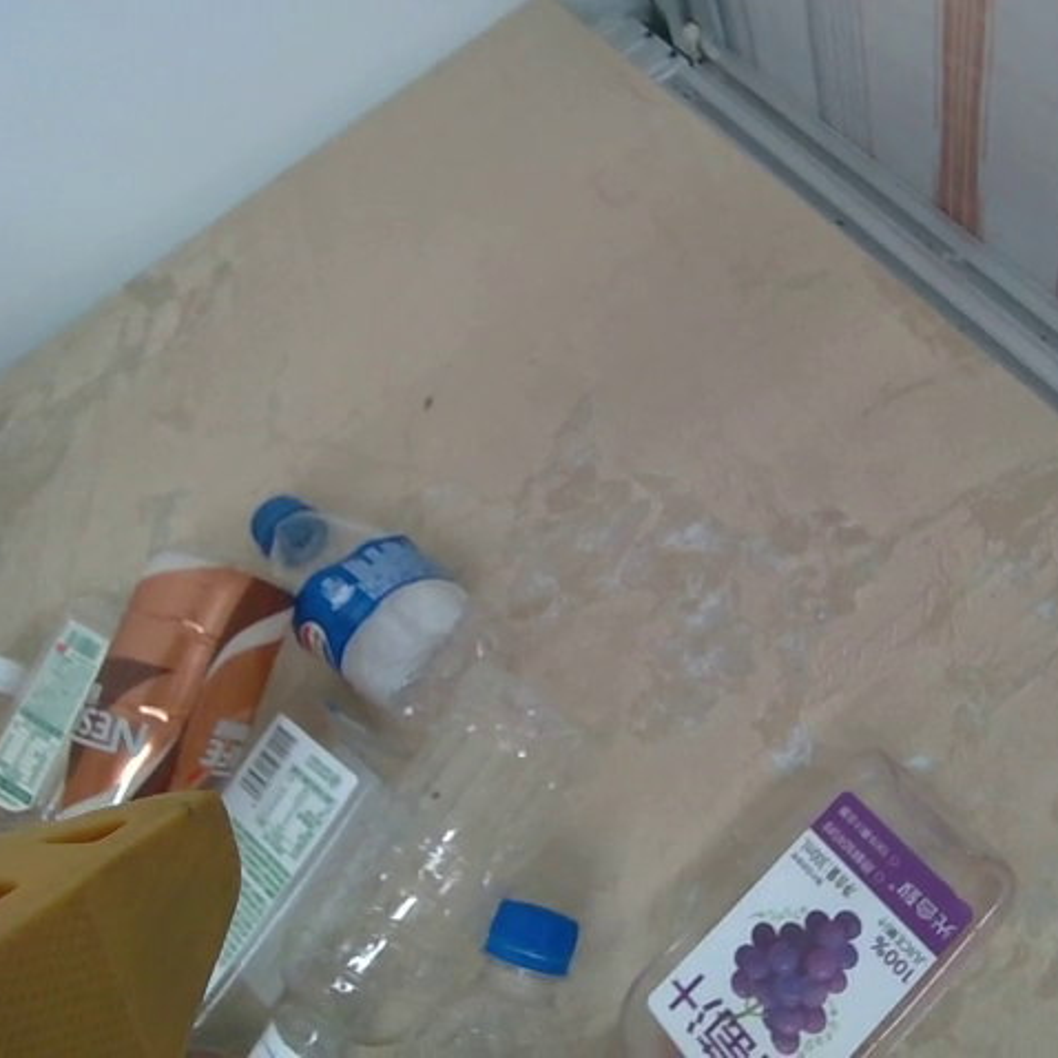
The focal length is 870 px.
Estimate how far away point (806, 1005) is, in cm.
26.1
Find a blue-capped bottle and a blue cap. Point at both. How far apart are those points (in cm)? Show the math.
Blue-capped bottle: pixel (379, 609), depth: about 35.4 cm
Blue cap: pixel (530, 937), depth: about 29.2 cm
Offset across the image: about 12.6 cm
Depth offset = 35.4 - 29.2 = 6.2 cm
Total distance = sqrt(offset across the image^2 + depth offset^2) = sqrt(12.6^2 + 6.2^2) = 14.0 cm
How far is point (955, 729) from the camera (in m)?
0.321
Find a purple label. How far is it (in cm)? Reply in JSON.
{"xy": [855, 835], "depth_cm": 27.6}
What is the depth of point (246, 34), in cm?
52.1
